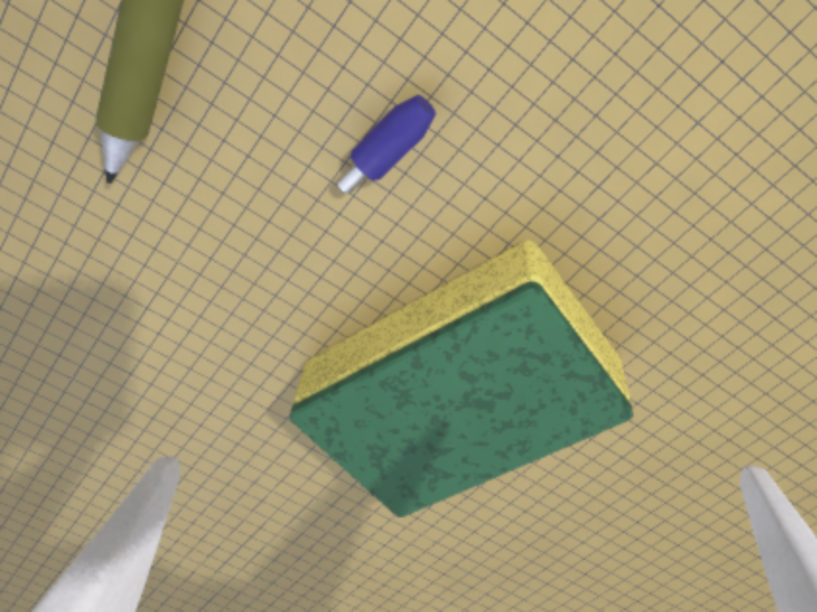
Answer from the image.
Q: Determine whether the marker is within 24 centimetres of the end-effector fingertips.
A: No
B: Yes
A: B
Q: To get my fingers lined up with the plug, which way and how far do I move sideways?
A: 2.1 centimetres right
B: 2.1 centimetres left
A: B
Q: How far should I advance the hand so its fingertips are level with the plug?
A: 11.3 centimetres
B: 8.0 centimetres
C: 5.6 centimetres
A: A
